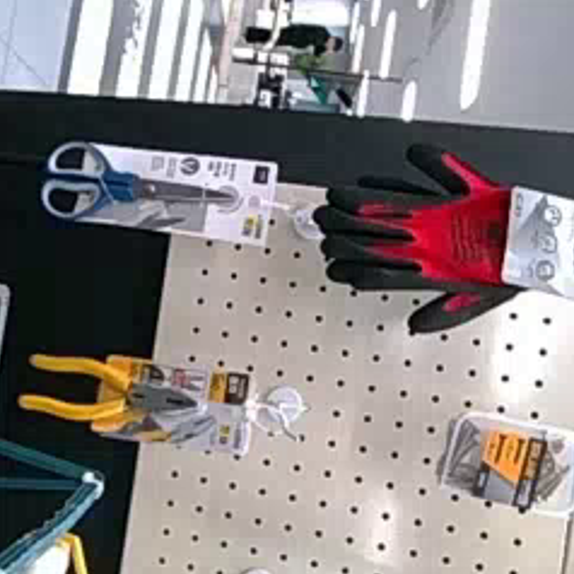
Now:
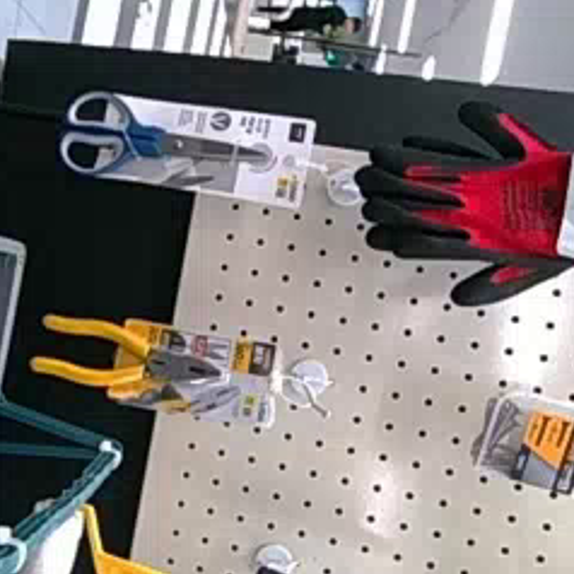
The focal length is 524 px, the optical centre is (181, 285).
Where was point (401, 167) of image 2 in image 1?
[355, 206]
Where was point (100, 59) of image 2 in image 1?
[79, 107]
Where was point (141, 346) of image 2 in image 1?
[122, 380]
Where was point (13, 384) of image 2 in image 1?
[0, 422]
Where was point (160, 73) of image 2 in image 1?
[136, 119]
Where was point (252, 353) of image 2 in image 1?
[226, 384]
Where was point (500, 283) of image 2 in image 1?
[452, 310]
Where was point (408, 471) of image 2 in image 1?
[383, 492]
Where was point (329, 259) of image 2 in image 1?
[299, 290]
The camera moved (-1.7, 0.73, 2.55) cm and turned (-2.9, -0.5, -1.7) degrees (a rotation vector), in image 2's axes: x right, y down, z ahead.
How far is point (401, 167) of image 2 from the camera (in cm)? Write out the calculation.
In image 1: (355, 206)
Lens distortion: small
With the camera's turn undone = (355, 206) rotated by (2.9, 0.5, 1.7) degrees = (364, 184)
Shift in x = 364 - 401 = -37 px
Pixels from centre = 364 - 181 = 183 px
Depth = (focal length * move right - pixels from centre * move ahead) / shift = (524 * (-1.7) - 183 * 2.55) / (-37) = (-890.8 - 466.65) / (-37) = -1357.45 / (-37) = 36.7 cm
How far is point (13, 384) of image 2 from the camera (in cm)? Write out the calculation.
In image 1: (0, 422)
Lens distortion: small
With the camera's turn undone = (0, 422) rotated by (2.9, 0.5, 1.7) degrees = (4, 388)
Shift in x = 4 - 13 = -9 px, too small to triangulate
Estimated depth ≈ 58.1 cm
